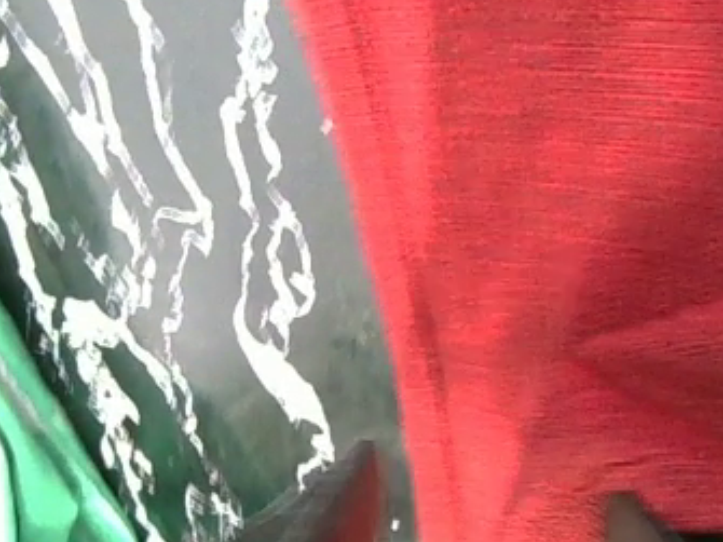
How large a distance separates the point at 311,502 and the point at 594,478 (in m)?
0.043

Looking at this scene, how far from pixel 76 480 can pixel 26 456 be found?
0.028 meters

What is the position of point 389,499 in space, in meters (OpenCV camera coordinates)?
(0.007, 0.055, 0.200)

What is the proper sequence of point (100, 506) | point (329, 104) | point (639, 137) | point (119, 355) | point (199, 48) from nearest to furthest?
1. point (639, 137)
2. point (329, 104)
3. point (199, 48)
4. point (119, 355)
5. point (100, 506)

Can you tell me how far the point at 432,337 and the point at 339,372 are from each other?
44 millimetres

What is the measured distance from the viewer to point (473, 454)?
6.13 inches

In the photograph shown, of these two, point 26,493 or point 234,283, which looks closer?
point 234,283

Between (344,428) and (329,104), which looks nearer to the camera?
(329,104)

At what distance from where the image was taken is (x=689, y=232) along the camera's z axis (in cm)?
10.4

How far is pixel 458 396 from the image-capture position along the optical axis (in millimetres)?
152

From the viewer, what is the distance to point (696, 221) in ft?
0.336

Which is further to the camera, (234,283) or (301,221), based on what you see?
(234,283)

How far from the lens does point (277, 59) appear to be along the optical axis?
0.152m

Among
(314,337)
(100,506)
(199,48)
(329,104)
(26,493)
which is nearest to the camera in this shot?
(329,104)

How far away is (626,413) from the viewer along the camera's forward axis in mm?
119

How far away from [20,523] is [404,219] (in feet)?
0.697

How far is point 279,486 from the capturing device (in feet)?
0.767

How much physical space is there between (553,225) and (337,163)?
0.163 ft

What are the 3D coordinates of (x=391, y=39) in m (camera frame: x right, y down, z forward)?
(0.005, -0.032, 0.121)

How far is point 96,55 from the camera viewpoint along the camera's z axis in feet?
0.613

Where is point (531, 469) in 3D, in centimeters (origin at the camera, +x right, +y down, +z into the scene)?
(2.8, 3.3, 13.7)

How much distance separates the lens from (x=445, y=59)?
11.7 centimetres
